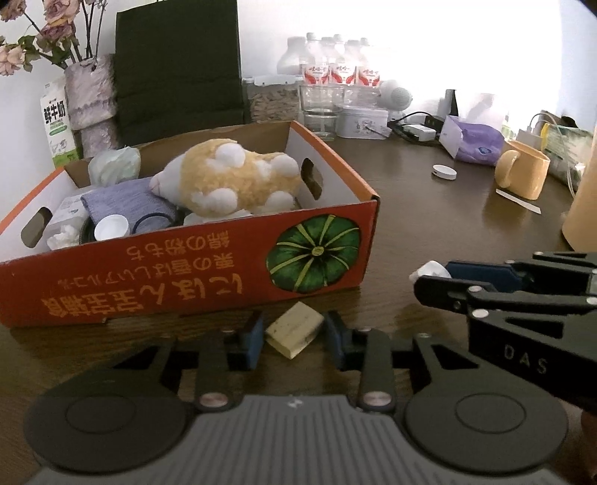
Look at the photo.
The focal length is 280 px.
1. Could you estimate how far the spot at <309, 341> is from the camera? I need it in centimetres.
16cm or so.
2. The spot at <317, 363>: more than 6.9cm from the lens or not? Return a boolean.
True
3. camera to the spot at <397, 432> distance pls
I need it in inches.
About 2in.
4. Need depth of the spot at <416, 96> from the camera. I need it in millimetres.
Depth: 606mm.
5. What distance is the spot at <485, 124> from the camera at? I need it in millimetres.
The camera is 438mm from the spot at <485, 124>.
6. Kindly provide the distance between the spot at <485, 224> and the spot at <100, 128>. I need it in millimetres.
Roughly 702mm.
